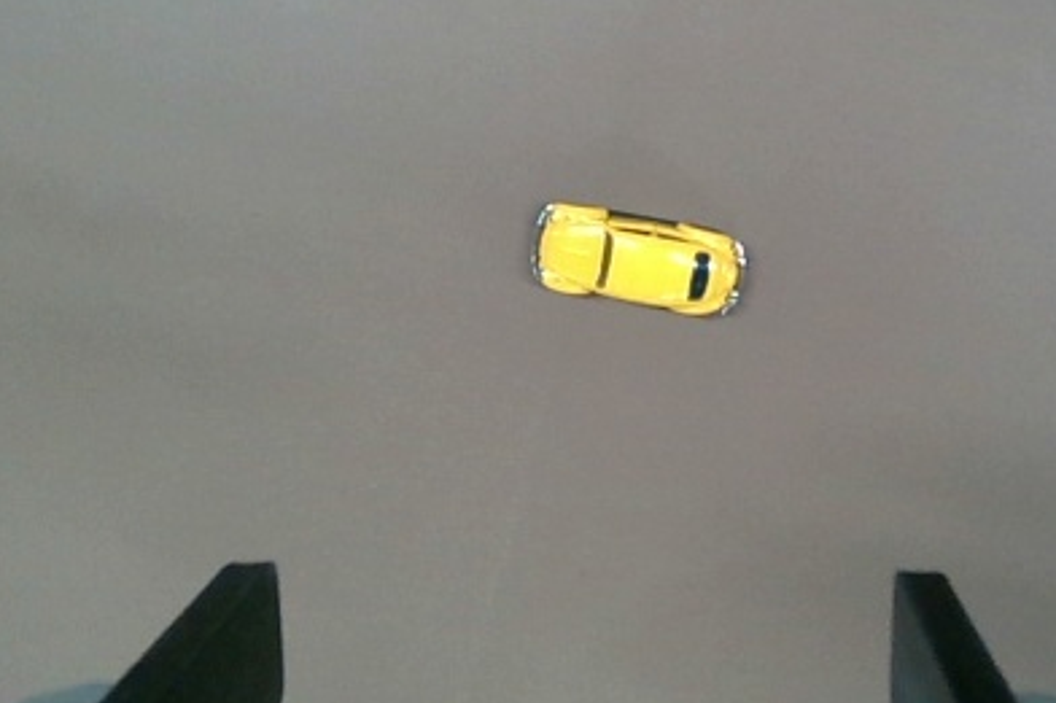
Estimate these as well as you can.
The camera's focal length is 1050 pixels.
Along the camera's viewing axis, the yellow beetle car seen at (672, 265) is 537mm out.
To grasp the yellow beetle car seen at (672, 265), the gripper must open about 42mm.
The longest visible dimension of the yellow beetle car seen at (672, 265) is 110mm.
